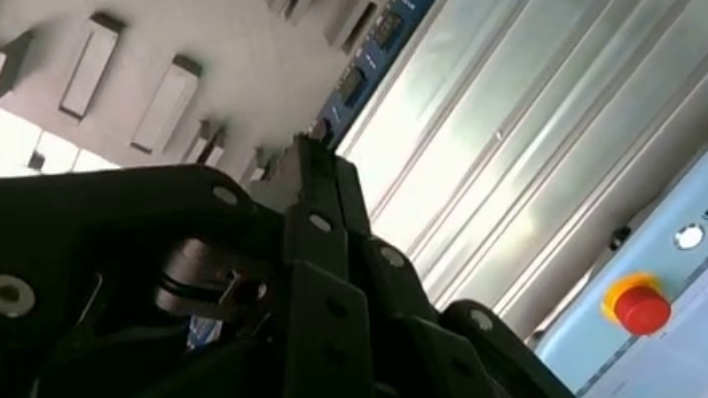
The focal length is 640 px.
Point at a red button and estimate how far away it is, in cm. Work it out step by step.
Position in the image: (644, 308)
Edge pixels: (625, 293), (660, 328)
Size in pixels = √((660 − 625)² + (328 − 293)²) = 49 px
Physical size ≈ 2.9 cm
Depth = focal length × physical size ÷ size in pixels = 640 × 2.9 ÷ 49 = 37.9 cm
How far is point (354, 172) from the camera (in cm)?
16.1
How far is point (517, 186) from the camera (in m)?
0.40
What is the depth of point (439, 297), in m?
0.44
